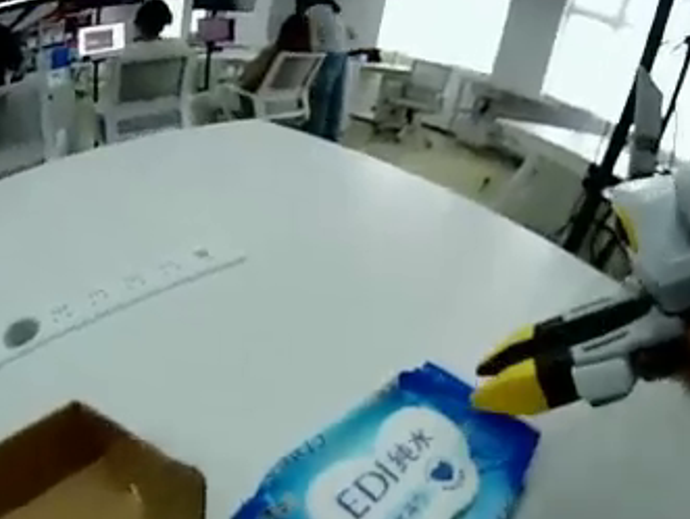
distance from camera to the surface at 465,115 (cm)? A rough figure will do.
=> 432
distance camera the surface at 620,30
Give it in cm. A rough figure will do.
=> 316
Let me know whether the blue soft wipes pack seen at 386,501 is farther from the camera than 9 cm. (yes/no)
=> yes
